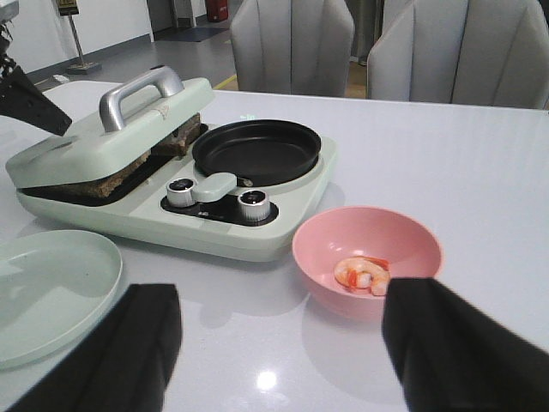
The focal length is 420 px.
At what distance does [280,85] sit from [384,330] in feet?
5.874

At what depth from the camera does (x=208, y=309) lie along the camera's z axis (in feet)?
1.339

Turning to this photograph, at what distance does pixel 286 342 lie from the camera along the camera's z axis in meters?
0.371

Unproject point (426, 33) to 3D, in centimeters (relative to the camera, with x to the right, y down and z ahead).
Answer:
(43.9, -46.3, 121.0)

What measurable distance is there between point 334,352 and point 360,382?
3.3 centimetres

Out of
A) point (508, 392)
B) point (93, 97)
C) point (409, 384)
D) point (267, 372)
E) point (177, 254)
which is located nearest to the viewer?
point (508, 392)

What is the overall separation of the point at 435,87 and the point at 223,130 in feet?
2.930

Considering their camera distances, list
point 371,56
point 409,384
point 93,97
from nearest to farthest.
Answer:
1. point 409,384
2. point 93,97
3. point 371,56

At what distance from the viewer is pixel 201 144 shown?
553mm

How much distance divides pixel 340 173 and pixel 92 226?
34.3cm

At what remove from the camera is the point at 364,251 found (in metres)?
0.434

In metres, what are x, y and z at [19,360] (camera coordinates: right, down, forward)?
(-0.205, 0.133, 0.345)

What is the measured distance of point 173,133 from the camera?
1.845ft

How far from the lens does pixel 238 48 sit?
1.686 metres

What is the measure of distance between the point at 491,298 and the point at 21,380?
0.419 m

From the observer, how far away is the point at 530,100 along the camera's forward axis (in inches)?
42.57

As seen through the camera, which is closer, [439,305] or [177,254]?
[439,305]

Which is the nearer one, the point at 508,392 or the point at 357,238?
the point at 508,392

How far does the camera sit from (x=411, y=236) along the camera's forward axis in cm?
41.2

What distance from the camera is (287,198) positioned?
459 mm

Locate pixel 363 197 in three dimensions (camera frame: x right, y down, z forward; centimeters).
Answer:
(12.2, 0.2, 56.5)

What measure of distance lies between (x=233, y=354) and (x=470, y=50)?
3.773 ft

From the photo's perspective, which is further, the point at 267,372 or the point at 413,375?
the point at 267,372
